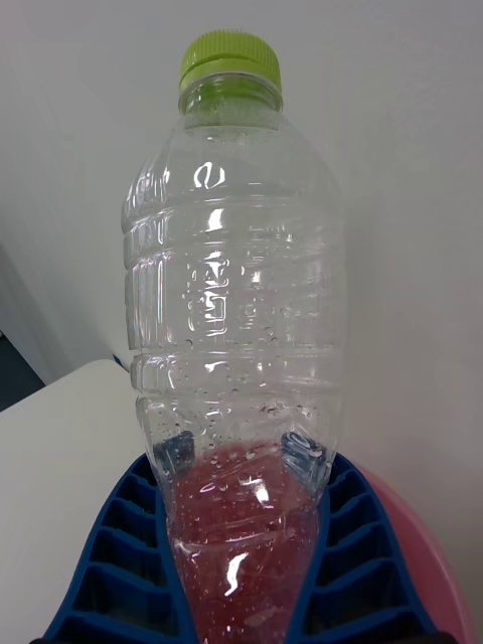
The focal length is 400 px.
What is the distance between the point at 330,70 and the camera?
0.639 ft

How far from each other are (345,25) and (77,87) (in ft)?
0.940

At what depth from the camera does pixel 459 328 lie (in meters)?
0.210

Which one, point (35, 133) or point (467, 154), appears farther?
point (35, 133)

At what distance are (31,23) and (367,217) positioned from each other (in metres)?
0.388

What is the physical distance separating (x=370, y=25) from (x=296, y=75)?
0.148 ft

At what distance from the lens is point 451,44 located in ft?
0.510

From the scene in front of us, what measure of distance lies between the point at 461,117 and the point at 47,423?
0.600m

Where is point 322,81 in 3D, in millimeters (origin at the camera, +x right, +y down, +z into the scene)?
(43, -125, 200)

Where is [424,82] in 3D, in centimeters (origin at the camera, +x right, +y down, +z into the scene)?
(8.0, -10.5, 16.8)

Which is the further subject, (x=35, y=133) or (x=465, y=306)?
(x=35, y=133)

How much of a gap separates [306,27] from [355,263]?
125 mm

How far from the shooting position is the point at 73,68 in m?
0.358

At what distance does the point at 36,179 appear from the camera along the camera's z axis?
0.561 meters

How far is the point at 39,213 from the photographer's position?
24.56 inches

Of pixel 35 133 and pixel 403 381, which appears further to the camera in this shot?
pixel 35 133

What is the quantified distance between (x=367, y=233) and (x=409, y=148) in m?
0.050

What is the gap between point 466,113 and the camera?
0.531 feet

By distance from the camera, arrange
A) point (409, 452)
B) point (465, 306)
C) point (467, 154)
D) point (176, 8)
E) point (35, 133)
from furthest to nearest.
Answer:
point (35, 133)
point (409, 452)
point (176, 8)
point (465, 306)
point (467, 154)

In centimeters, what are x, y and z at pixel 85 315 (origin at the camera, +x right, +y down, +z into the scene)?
(-27.1, -1.7, 70.3)

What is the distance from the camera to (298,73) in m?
0.207

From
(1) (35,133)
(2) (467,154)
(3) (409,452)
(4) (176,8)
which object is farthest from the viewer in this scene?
(1) (35,133)

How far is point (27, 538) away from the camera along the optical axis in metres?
0.431
